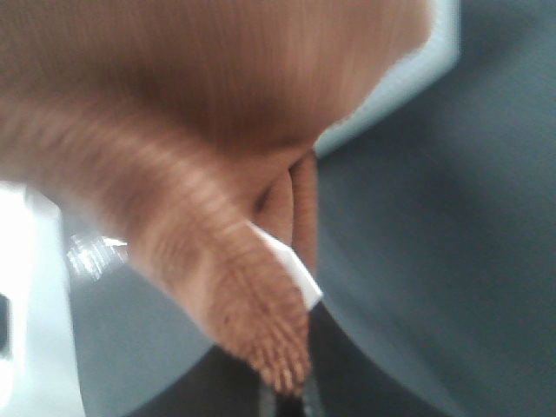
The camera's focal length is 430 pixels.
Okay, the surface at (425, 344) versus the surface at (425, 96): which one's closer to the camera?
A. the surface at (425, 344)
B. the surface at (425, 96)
A
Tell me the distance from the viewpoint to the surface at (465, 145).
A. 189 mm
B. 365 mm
B
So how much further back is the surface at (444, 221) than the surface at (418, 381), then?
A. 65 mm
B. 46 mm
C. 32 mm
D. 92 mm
B
